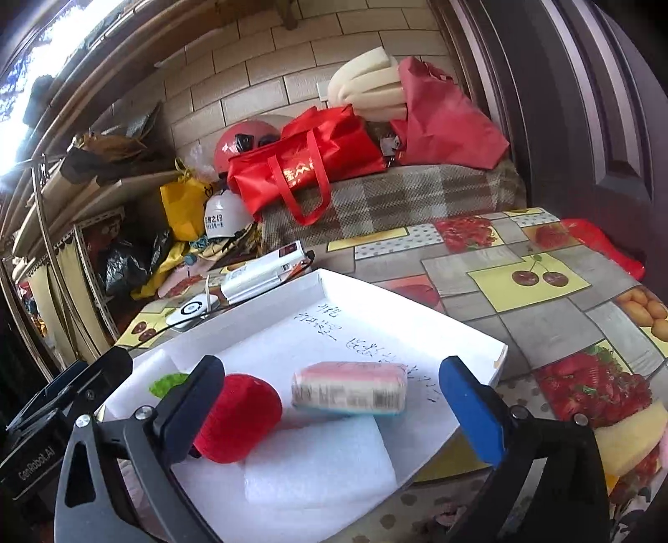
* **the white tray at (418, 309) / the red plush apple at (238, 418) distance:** 16.0cm
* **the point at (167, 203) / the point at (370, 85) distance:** 70.8cm
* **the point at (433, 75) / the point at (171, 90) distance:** 106.5cm
